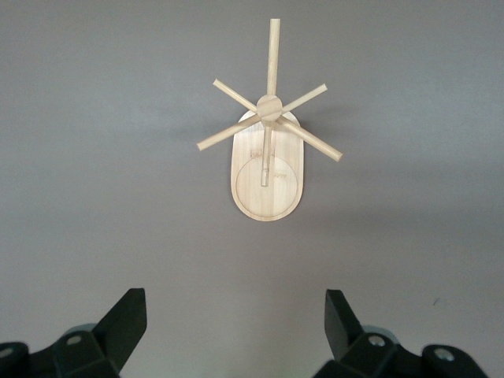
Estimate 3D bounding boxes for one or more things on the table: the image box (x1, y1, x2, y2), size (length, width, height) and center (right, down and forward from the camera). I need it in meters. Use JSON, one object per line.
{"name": "wooden mug rack", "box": [197, 19, 343, 221], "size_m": [0.244, 0.214, 0.290], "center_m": [0.027, -0.051, 0.440]}

